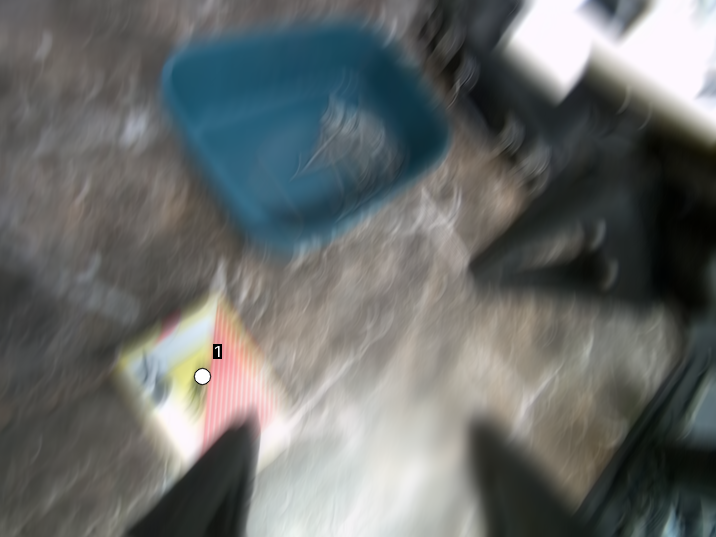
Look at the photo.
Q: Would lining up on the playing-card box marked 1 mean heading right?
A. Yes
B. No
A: B
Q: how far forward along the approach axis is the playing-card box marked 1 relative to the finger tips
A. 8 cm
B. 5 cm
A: A
